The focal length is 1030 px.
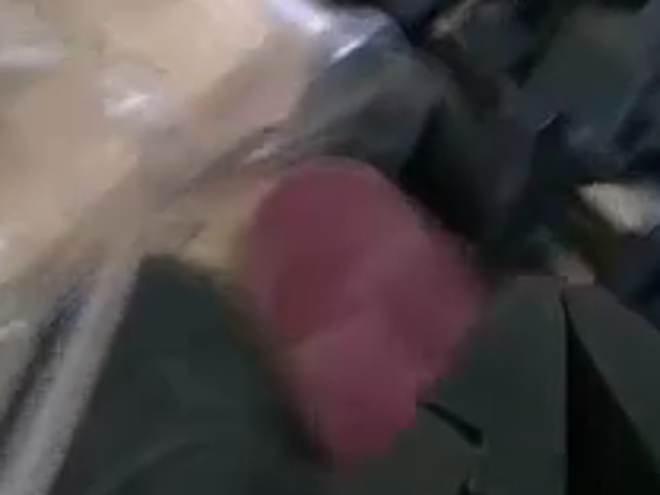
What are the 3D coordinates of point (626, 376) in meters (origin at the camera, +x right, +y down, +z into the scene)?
(0.024, 0.010, 0.082)

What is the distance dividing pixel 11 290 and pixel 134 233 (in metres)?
0.069

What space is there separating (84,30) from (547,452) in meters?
0.448

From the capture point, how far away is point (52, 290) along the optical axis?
383 mm

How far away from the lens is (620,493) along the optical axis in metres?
0.079

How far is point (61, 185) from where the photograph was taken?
0.416 meters

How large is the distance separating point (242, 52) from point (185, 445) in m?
0.294

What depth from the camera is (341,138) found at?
0.538 metres

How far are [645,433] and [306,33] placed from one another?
0.586 m

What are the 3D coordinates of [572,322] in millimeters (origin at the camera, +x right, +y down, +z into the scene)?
(22, 7, 93)

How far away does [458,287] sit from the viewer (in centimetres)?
43.2

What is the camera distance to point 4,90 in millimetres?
424

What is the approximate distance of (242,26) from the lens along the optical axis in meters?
0.588

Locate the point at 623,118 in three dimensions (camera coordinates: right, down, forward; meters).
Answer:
(0.111, -0.048, 0.375)

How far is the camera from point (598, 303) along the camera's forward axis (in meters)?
0.098

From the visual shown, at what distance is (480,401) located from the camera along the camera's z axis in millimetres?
77
